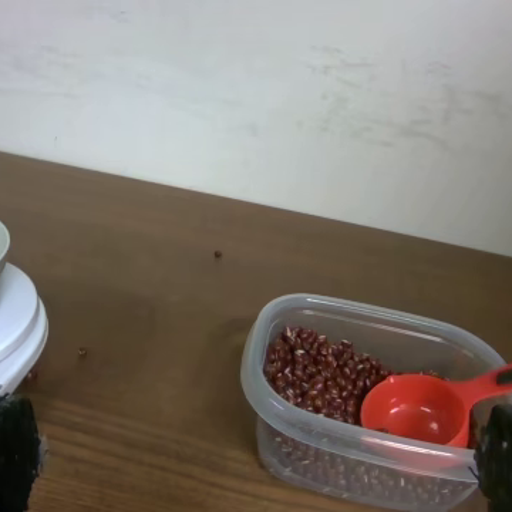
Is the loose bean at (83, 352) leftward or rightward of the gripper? I'd say left.
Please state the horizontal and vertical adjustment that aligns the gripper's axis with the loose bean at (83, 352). Move 13 centimetres to the left and 13 centimetres down.
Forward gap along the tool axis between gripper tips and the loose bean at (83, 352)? The loose bean at (83, 352) is 20 centimetres ahead.
